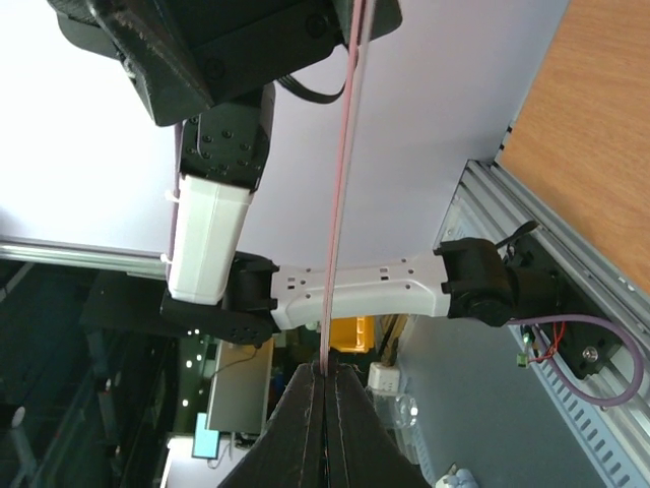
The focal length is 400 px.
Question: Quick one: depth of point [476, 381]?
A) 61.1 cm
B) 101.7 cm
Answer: A) 61.1 cm

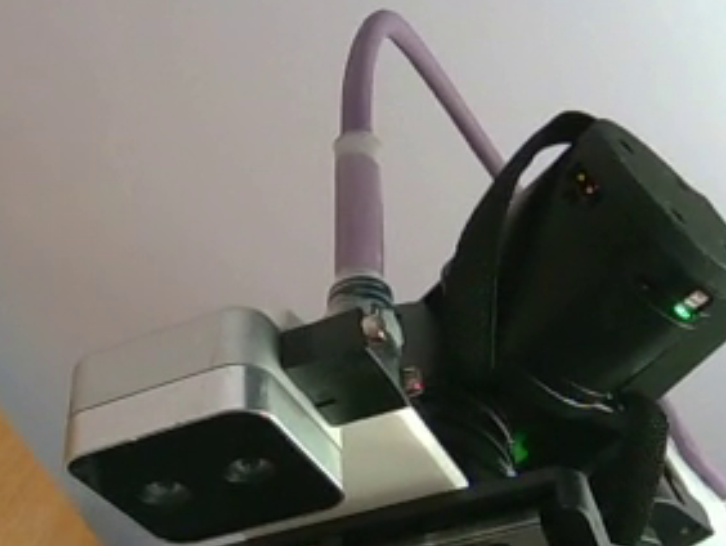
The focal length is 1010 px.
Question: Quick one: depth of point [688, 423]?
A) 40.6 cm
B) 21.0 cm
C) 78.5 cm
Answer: C) 78.5 cm

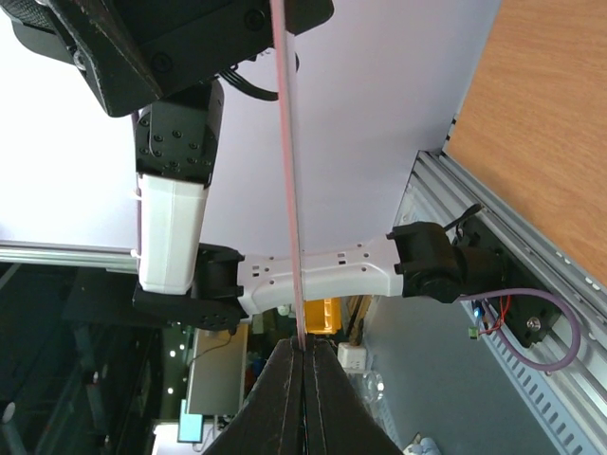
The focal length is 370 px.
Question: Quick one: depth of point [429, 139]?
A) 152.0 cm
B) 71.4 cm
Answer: B) 71.4 cm

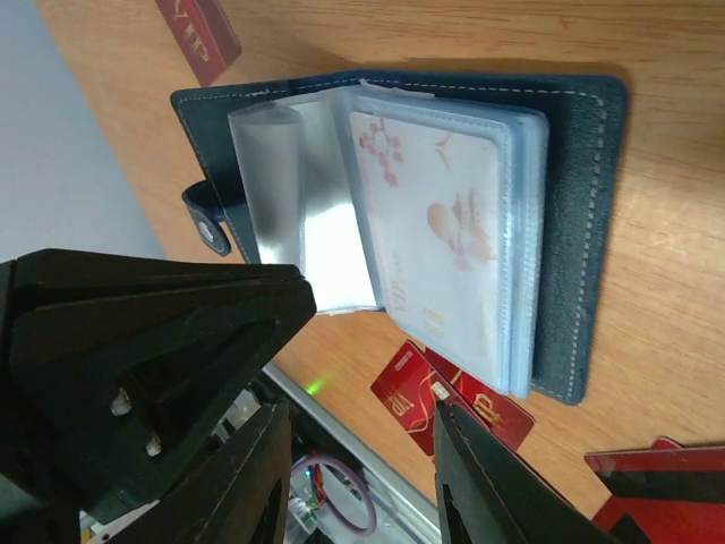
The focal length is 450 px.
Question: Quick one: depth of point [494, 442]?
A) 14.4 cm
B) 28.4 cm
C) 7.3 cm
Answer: C) 7.3 cm

